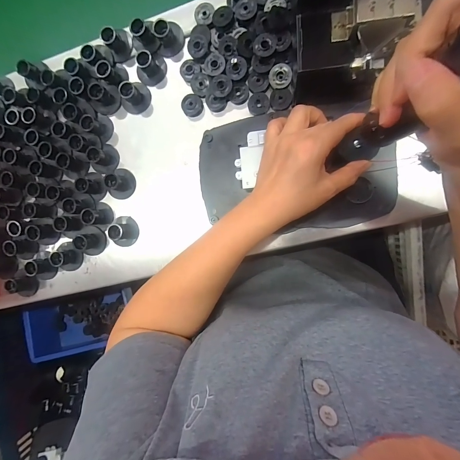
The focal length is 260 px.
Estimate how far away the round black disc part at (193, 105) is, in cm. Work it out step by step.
Opposite edges: (192, 93), (192, 118)
Physical span ≈ 3.2 cm
Span in the image = 118 - 93 = 25 px
Depth = focal length · physical span / span in the image = 260 · 3.2 / 25 = 33.3 cm
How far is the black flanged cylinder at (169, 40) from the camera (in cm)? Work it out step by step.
Opposite edges: (168, 21), (168, 58)
Physical span ≈ 4.8 cm
Span in the image = 58 - 21 = 37 px
Depth = focal length · physical span / span in the image = 260 · 4.8 / 37 = 33.7 cm
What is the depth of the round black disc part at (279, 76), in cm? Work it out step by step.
Opposite edges: (280, 63), (280, 89)
Physical span ≈ 3.1 cm
Span in the image = 89 - 63 = 26 px
Depth = focal length · physical span / span in the image = 260 · 3.1 / 26 = 31.0 cm
